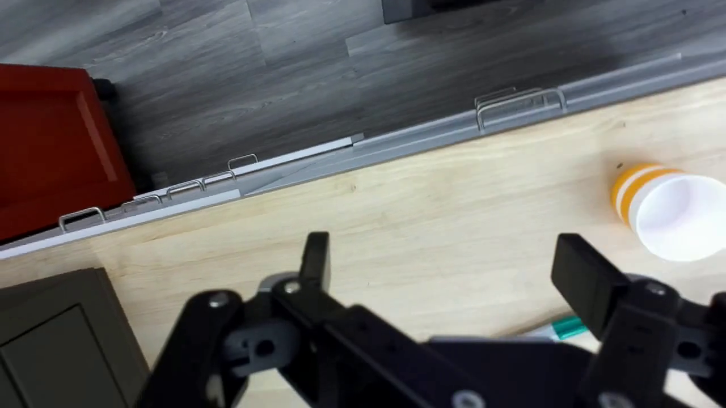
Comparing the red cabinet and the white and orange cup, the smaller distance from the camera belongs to the white and orange cup.
